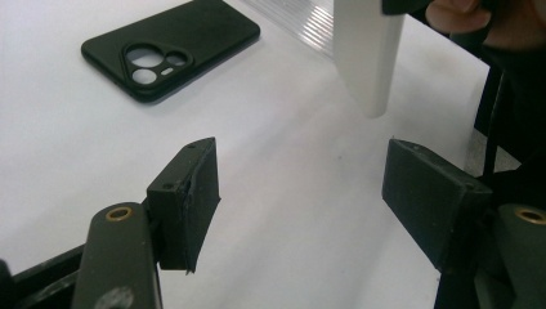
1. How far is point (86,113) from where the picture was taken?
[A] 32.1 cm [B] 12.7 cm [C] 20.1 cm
C
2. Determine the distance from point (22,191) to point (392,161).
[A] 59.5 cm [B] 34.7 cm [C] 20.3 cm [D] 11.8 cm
C
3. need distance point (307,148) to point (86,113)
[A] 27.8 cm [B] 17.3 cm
B
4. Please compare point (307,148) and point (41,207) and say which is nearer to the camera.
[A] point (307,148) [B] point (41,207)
B
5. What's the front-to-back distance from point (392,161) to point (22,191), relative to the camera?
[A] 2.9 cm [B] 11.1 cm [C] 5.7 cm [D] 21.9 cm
C
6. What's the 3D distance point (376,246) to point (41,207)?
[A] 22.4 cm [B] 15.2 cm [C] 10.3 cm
A
